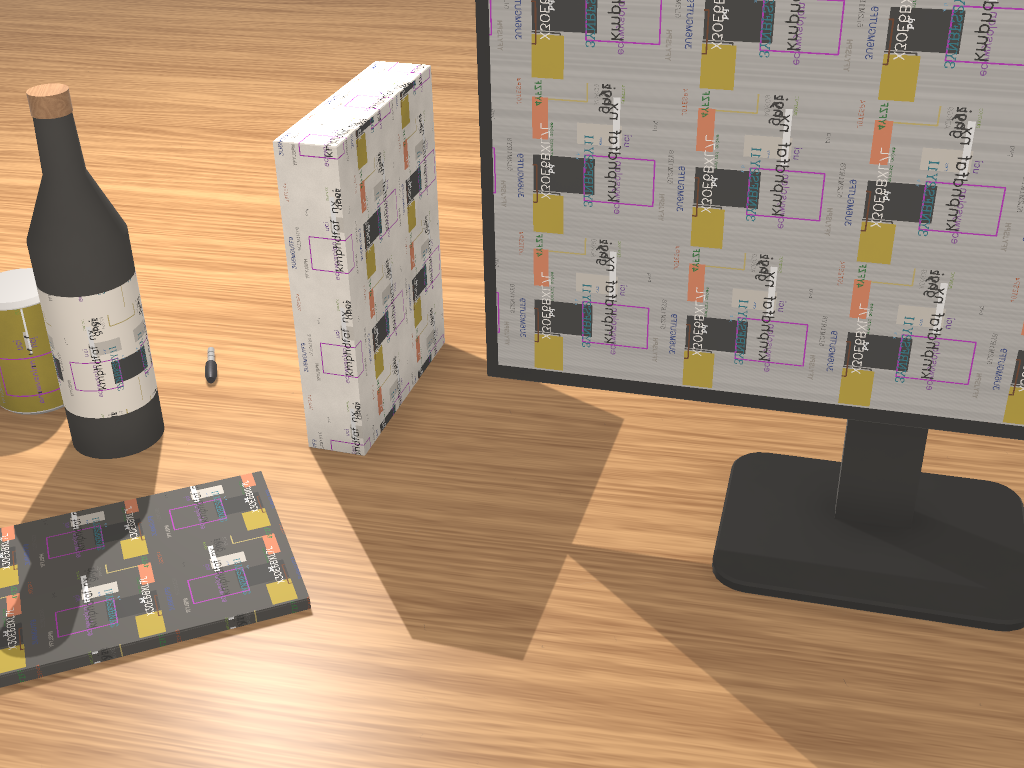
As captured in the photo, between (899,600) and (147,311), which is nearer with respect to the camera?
(899,600)

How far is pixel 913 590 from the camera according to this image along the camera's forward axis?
2.939ft

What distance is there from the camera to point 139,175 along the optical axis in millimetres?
1612

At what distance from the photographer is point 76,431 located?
3.500ft

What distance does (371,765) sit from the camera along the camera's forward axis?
0.782 metres

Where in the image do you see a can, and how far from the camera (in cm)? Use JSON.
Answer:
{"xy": [25, 348], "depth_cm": 109.6}

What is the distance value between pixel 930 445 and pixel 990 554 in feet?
0.512

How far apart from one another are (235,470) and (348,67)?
107.8 cm

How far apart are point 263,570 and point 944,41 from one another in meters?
0.573

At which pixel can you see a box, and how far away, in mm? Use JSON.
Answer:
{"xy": [362, 251], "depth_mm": 1003}

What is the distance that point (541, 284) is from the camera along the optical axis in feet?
3.017

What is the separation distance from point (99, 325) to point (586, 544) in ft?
1.360

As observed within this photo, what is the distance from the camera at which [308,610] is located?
2.967 ft

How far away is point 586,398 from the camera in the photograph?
1.140 meters

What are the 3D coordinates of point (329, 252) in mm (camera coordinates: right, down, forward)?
(-138, -99, 977)

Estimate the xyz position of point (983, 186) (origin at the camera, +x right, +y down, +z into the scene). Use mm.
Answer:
(293, -123, 804)

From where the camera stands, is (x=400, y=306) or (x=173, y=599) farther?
(x=400, y=306)

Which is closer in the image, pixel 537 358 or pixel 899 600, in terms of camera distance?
pixel 899 600

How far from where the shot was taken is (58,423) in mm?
1120
